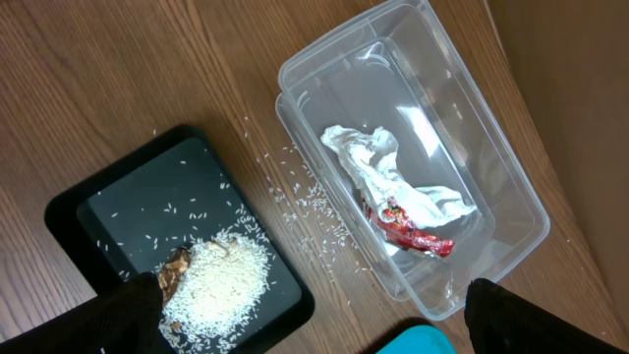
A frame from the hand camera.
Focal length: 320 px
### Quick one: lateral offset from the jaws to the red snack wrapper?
Right by 11.2 centimeters.

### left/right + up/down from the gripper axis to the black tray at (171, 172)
Left by 17.4 centimeters and down by 9.0 centimeters.

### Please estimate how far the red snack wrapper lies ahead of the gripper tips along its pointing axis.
25.9 centimeters.

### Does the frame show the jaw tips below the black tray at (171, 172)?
Yes.

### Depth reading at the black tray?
38.4 centimeters.

